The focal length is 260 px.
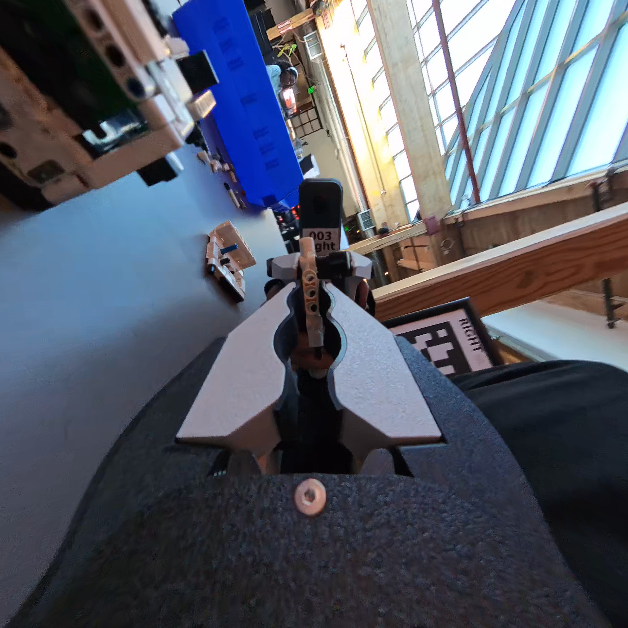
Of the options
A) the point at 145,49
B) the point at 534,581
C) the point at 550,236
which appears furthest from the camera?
the point at 550,236

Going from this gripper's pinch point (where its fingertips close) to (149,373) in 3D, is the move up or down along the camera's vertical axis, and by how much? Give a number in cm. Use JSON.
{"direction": "down", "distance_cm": 4.4}

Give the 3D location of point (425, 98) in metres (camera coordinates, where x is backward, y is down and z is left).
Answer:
(-4.688, -3.833, -1.988)

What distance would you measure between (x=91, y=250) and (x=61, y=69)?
0.07m

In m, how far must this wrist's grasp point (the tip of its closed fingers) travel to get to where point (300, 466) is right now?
0.19

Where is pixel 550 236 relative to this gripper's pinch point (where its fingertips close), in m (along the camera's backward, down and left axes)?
(-0.653, -0.222, -0.723)

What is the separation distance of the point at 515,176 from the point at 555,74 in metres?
1.38

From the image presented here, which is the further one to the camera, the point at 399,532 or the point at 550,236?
the point at 550,236

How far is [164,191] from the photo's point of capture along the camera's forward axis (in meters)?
0.20

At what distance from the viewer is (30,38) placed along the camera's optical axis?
0.08 metres

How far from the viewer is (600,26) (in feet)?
11.12

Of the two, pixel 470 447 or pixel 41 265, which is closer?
pixel 470 447

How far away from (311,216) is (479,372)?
29.8 centimetres

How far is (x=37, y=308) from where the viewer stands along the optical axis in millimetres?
94

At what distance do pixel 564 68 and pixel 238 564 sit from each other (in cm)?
654.8

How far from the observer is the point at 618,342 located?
2208mm

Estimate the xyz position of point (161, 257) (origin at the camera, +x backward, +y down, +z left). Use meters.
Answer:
(-0.171, -0.037, 0.099)

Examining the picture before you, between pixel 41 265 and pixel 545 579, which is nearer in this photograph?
pixel 545 579

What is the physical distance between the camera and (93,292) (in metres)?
0.12

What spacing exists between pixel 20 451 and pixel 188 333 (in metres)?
0.10

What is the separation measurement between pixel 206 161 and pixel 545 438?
1.444ft

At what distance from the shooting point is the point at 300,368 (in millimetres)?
253

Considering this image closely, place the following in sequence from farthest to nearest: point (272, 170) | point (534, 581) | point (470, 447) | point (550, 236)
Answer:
1. point (550, 236)
2. point (272, 170)
3. point (470, 447)
4. point (534, 581)

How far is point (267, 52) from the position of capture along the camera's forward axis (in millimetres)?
3155

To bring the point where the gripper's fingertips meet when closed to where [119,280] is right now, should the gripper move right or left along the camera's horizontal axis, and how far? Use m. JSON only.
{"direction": "left", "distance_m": 0.098}

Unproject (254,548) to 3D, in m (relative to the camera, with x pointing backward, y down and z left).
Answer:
(-0.043, 0.039, 0.010)

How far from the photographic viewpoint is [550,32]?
4.03m
